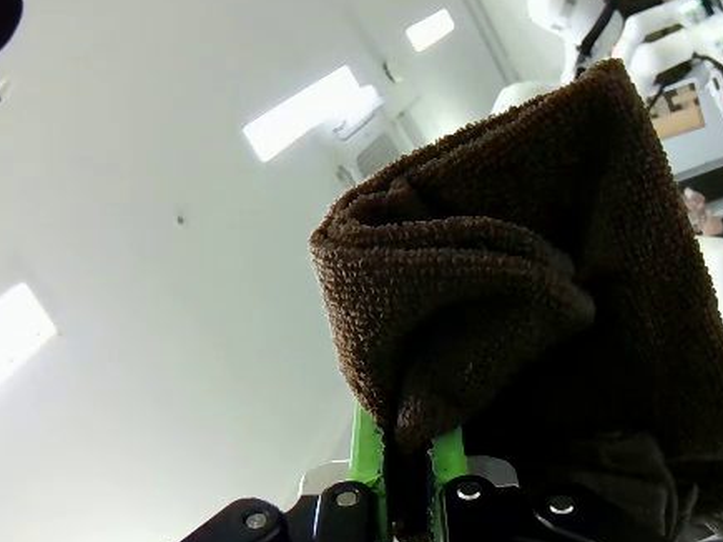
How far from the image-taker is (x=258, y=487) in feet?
6.753

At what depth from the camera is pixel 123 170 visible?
77.13 inches

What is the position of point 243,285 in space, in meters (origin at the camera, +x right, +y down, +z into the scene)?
(-0.450, 0.056, 2.275)

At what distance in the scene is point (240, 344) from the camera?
218.2 centimetres

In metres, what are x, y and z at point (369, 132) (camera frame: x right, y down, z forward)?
(0.044, -0.772, 3.304)

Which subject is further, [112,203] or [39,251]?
[112,203]

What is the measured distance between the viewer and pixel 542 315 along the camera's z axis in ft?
0.372

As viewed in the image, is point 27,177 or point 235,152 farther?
point 235,152

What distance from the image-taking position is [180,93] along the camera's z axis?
7.384 feet

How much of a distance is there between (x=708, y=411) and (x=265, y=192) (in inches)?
97.11

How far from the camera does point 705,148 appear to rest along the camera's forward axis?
438.2cm

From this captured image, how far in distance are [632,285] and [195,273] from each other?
6.885ft

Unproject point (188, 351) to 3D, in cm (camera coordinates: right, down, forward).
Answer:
(-59.1, 27.8, 199.8)

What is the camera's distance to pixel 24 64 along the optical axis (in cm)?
169.7

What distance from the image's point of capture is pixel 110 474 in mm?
1644

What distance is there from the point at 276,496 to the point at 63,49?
5.825 feet

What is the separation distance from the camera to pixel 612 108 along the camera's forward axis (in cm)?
11.1

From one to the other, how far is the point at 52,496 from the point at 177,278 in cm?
86.6

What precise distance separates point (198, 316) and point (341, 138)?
4.543ft

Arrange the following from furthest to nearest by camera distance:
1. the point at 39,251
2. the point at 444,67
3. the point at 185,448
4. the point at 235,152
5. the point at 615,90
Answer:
the point at 444,67
the point at 235,152
the point at 185,448
the point at 39,251
the point at 615,90

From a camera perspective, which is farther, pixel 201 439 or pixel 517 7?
pixel 517 7

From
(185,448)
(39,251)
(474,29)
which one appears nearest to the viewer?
(39,251)
